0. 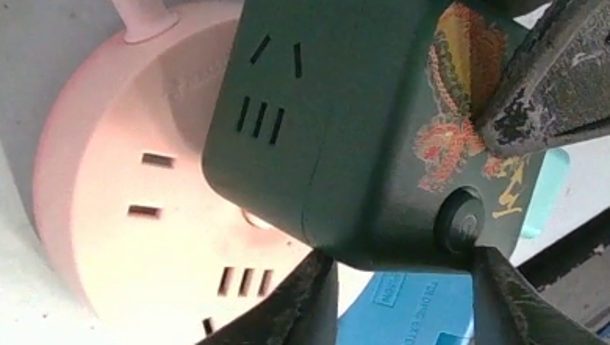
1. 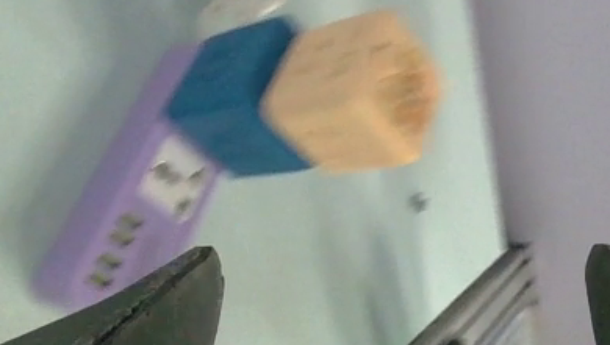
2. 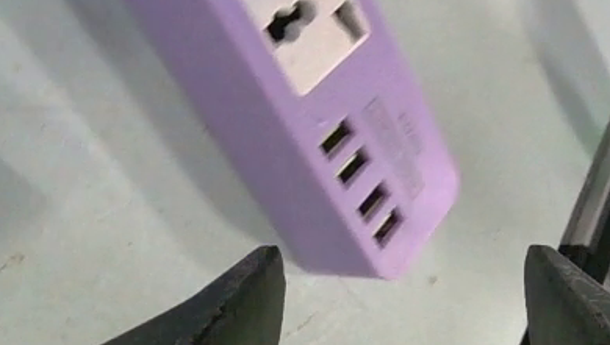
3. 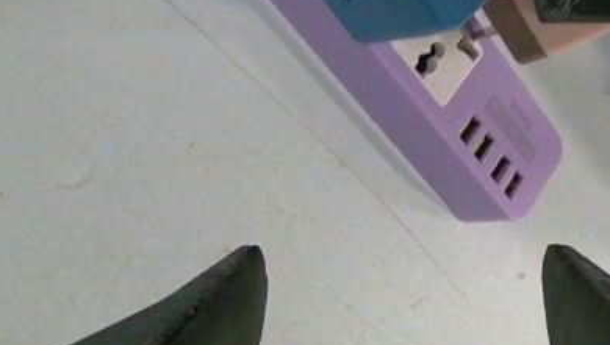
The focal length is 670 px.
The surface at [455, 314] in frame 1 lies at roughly 66.2cm from the camera.
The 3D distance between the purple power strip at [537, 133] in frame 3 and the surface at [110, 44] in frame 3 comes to 16.7cm.
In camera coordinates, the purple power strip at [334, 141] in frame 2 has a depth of 18.2cm.
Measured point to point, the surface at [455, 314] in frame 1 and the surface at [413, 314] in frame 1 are 8.4cm apart.
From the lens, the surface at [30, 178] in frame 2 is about 15.9cm away.
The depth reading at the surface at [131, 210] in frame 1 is 34.2cm.
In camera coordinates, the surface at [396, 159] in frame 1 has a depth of 30.9cm.
